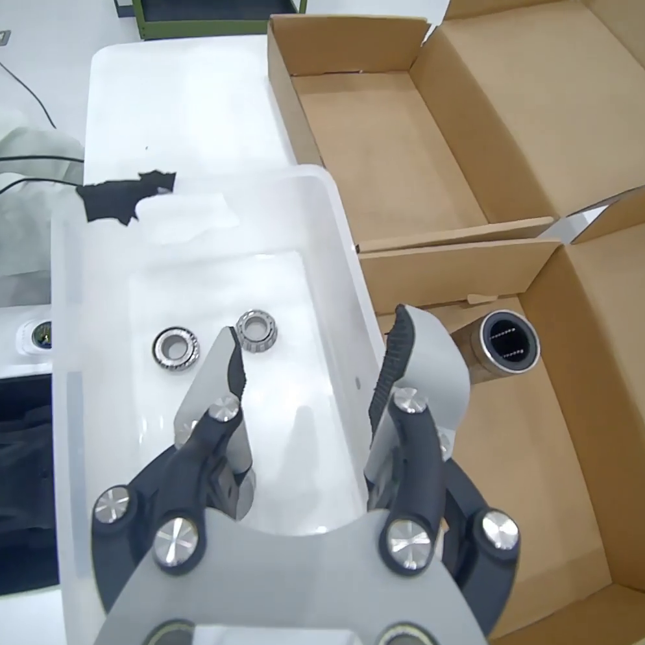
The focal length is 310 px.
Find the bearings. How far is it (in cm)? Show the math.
Pixel: (176, 348)
Edges: (152, 349), (198, 349)
Size in the image = 198 − 152 = 46 px
Real size ≈ 3.7 cm
Depth = focal length × real size ÷ size in the image = 310 × 3.7 ÷ 46 = 24.9 cm
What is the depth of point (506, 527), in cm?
6.5
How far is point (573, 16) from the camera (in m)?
0.33
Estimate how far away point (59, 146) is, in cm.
50.0
